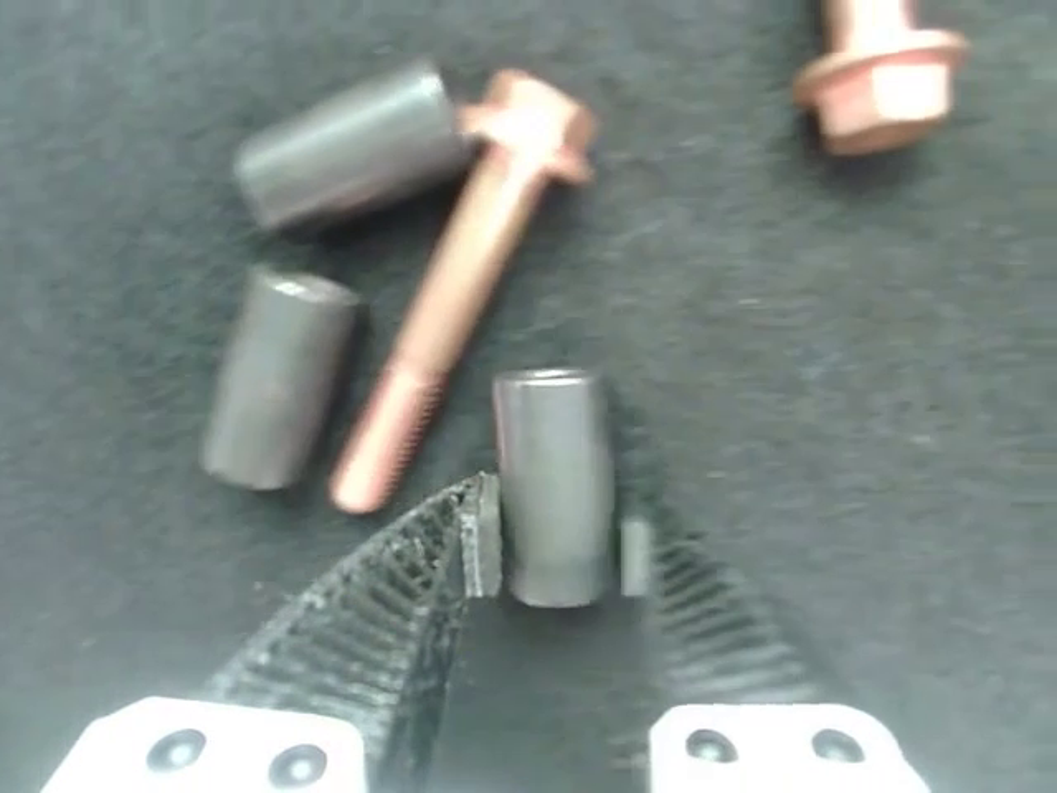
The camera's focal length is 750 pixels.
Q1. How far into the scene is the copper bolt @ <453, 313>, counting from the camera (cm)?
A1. 12.7 centimeters.

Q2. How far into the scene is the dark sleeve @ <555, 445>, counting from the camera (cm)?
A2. 11.5 centimeters.

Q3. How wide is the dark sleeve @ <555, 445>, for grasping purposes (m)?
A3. 0.018 meters.

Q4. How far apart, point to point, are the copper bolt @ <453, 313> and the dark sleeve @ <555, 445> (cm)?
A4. 3.0 centimeters.

